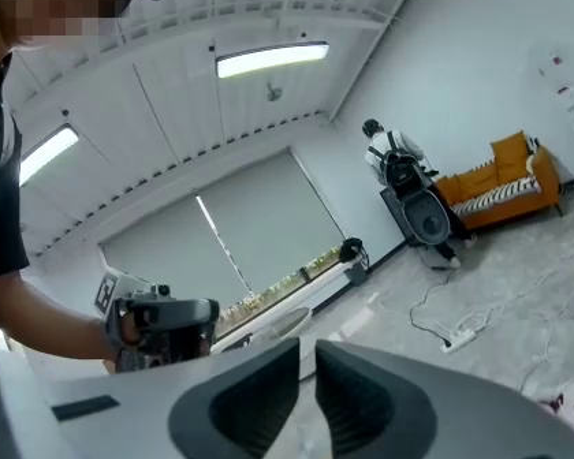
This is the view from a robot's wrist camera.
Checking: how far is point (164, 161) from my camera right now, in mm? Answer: 2630 mm
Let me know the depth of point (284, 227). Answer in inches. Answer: 127.6 in
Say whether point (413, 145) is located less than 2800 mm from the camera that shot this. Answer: Yes
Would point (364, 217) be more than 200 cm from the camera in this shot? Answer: Yes
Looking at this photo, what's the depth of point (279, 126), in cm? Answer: 333.9 cm
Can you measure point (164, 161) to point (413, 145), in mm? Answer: 2994 mm
